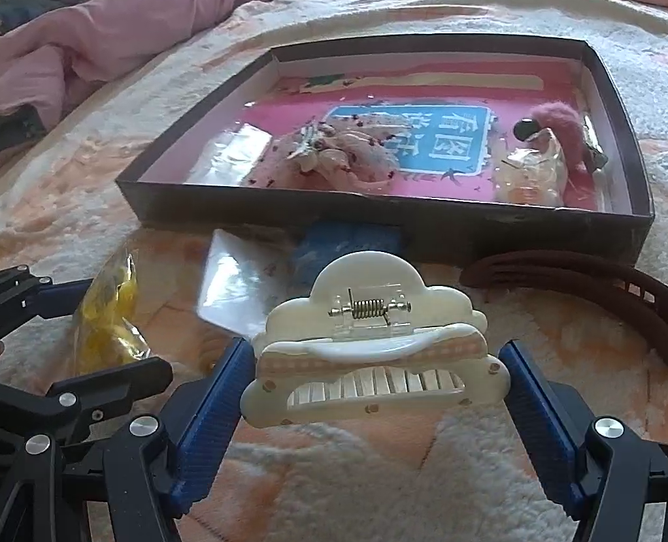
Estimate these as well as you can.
Operator: How far is the cream hair clip at 374,344 from where the picture was taken? Use centimeters.
Robot: That's 9.4 cm.
Operator: the depth at the dark tray at 380,210? Use centimeters.
Robot: Estimated at 16.3 cm.
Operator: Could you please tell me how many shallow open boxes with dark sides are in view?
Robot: Just one.
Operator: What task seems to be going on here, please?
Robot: Small accessories seem to be being picked up, perhaps to be sorted into the open box.
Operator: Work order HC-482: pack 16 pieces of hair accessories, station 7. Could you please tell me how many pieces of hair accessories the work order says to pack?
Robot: The work order says to pack 16 pieces.
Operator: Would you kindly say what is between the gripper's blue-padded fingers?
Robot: The gripper is holding a cream-coloured claw hair clip with a metal spring.
Operator: am i right that the spot at pixel 479,456 is further from camera than the brown clip at 596,295
Robot: No
